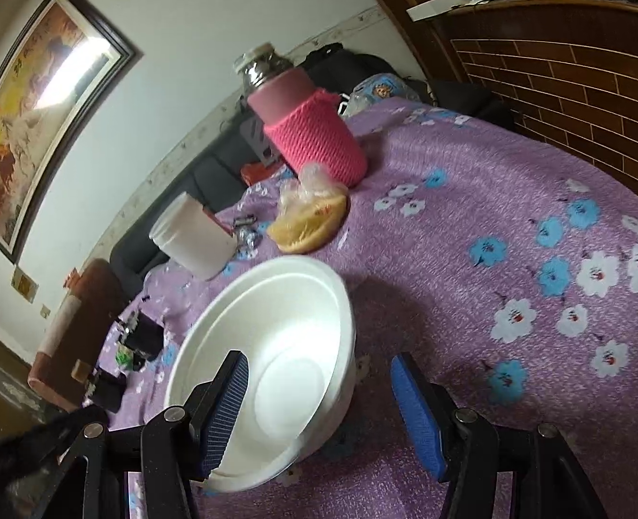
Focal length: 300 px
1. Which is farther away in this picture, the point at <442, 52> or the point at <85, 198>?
the point at <85, 198>
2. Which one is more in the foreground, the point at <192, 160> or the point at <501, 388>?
the point at <501, 388>
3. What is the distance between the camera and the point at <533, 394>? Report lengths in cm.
~9.9 centimeters
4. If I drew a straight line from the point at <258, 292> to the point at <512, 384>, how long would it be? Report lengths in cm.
~17.2 centimeters
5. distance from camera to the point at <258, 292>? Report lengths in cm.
~20.7 centimeters
